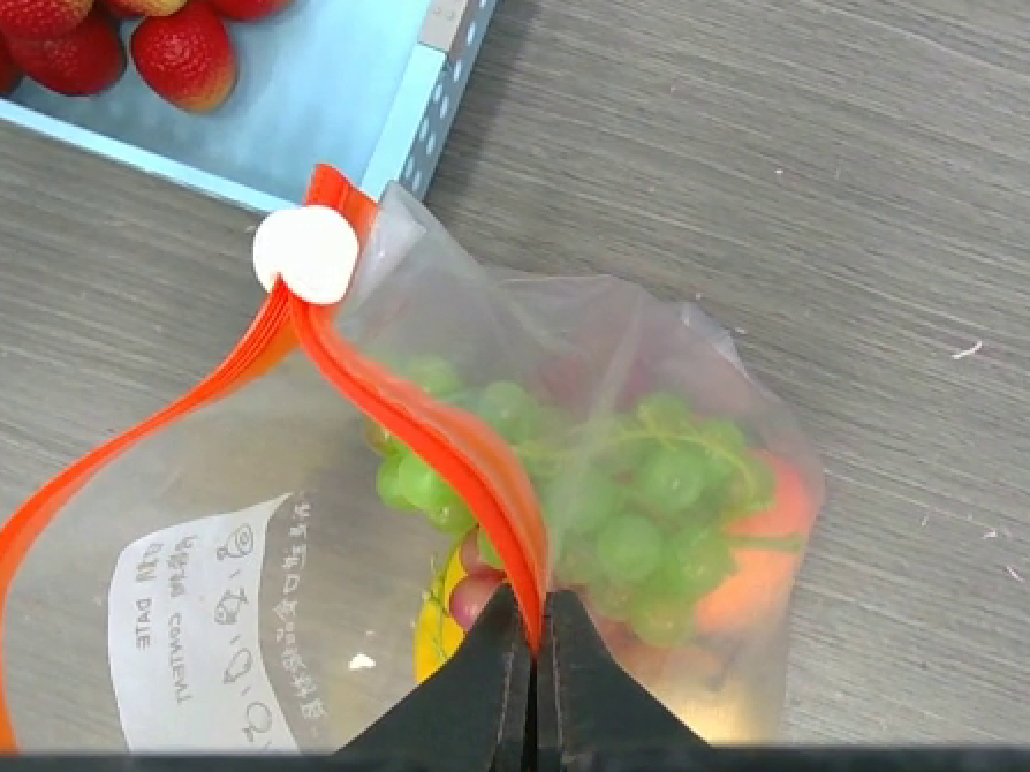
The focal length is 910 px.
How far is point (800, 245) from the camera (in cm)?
35.6
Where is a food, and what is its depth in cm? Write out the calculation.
Position in the image: (183, 54)
Opposite edges: (146, 78), (229, 43)
Size in pixels = √((229 − 146)² + (78 − 43)²) = 90 px
Actual size ≈ 3.4 cm
Distance = focal length × actual size ÷ size in pixels = 910 × 3.4 ÷ 90 = 34.4 cm
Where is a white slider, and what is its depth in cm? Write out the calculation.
Position in the image: (307, 245)
Opposite edges: (254, 255), (358, 255)
Size in pixels = 358 − 254 = 104 px
Actual size ≈ 1.6 cm
Distance = focal length × actual size ÷ size in pixels = 910 × 1.6 ÷ 104 = 14.0 cm
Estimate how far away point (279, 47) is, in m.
0.365
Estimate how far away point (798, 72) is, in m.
0.354
